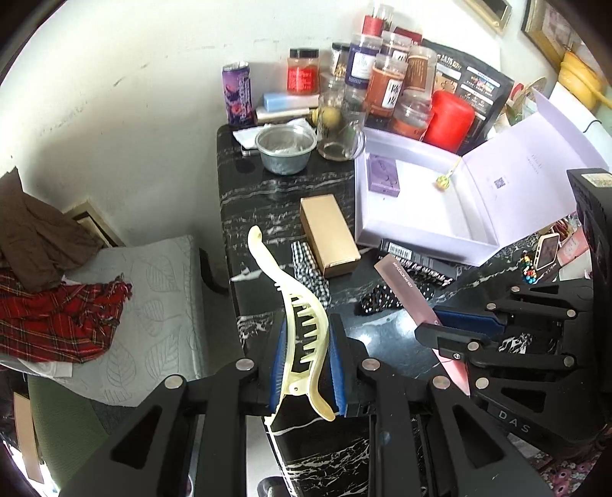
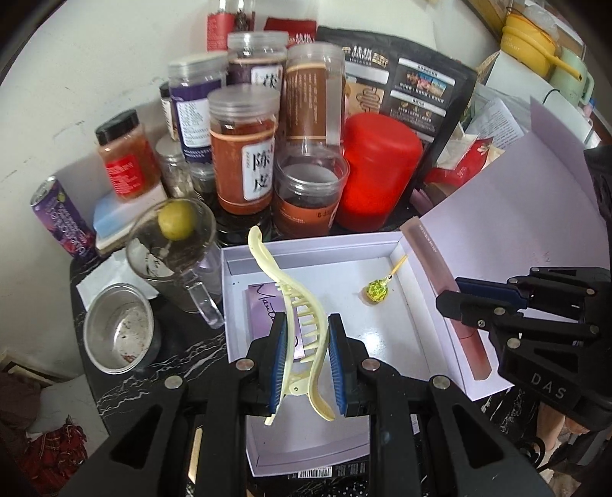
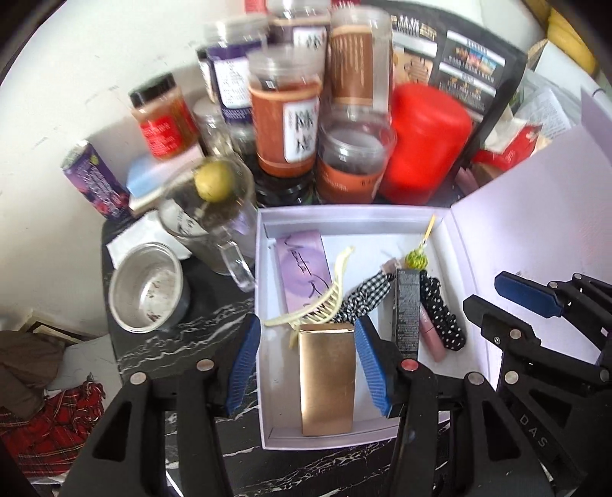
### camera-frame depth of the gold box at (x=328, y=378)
16.6 centimetres

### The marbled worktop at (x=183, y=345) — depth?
22.4 centimetres

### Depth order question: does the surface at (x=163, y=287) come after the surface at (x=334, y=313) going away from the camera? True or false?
true

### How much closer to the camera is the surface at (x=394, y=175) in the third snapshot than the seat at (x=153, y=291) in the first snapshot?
27.6 centimetres

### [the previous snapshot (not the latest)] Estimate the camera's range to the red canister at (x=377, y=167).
23.8 centimetres

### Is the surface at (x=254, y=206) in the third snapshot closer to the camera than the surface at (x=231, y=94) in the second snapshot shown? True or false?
false

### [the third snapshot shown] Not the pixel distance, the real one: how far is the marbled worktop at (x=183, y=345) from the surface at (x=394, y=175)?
31.6 centimetres

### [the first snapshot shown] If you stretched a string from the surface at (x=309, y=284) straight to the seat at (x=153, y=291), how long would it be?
50.6 centimetres

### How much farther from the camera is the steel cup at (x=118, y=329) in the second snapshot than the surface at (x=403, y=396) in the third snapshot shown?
14.7 centimetres

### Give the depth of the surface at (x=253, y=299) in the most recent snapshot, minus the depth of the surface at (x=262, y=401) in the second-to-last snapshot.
18.4 centimetres

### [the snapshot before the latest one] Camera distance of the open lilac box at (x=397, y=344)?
25.3 centimetres

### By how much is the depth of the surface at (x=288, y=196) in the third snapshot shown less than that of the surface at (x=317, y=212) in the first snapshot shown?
6.0 centimetres

